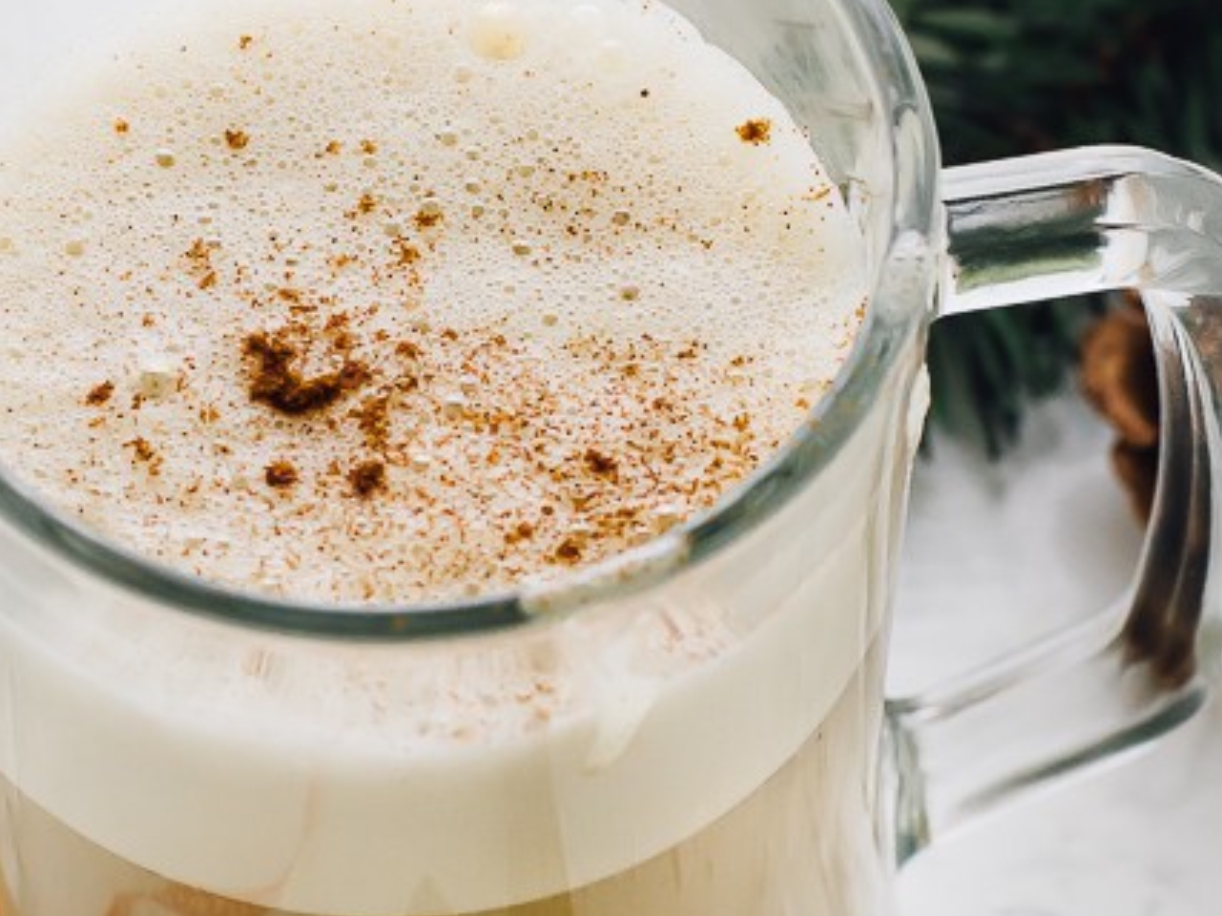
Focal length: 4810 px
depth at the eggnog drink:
37.3 centimeters
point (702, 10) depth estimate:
40.4 centimeters
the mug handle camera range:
41.0 centimeters
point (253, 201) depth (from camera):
39.0 centimeters
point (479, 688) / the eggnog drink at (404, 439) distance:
2.8 centimeters
